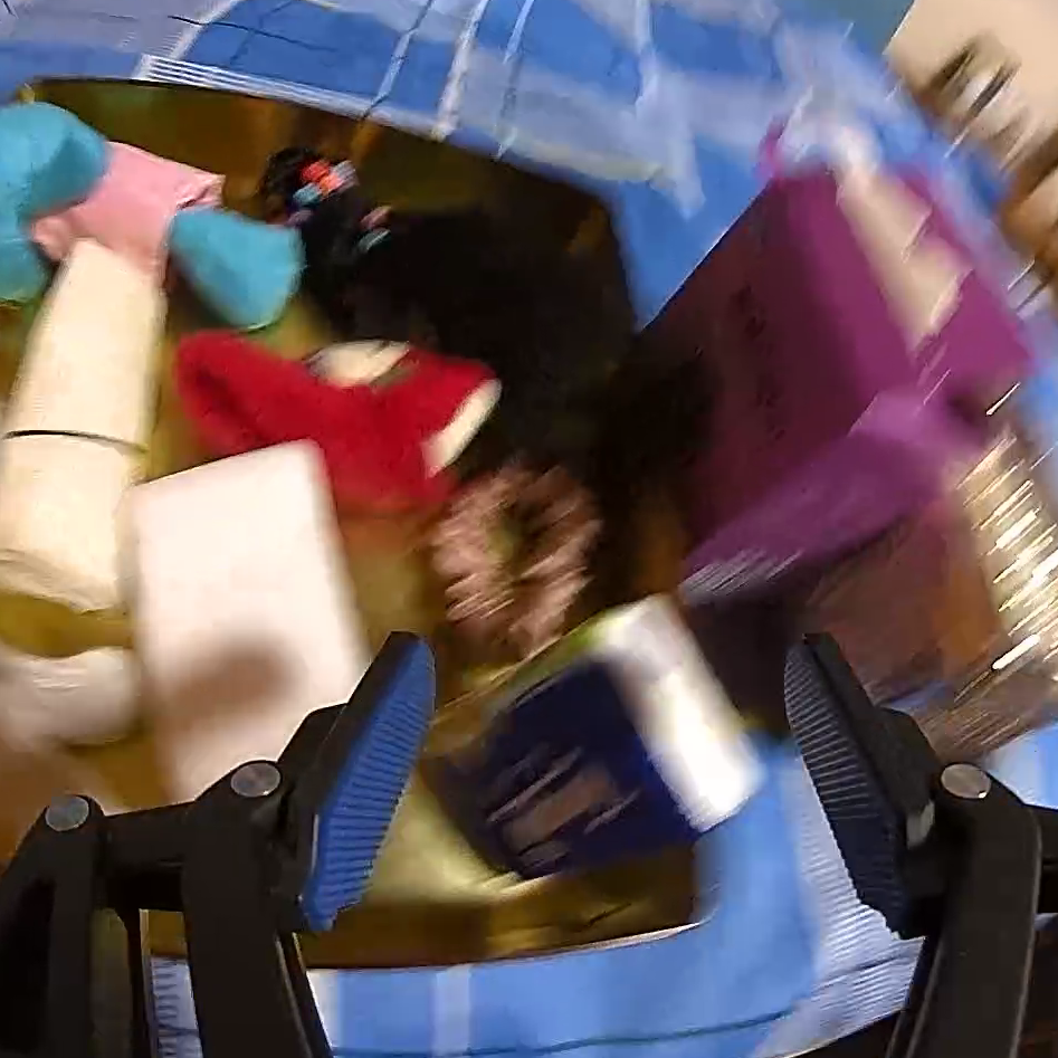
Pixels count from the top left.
### Suppose the purple tissue box seen at <844, 332> gets nudged to the right in the picture; would it end up more centred?
[a] no [b] yes
[a] no

### The purple tissue box seen at <844, 332> would linger in the frame longest under a pan in which direction, left or right?
[a] right [b] left
[a] right

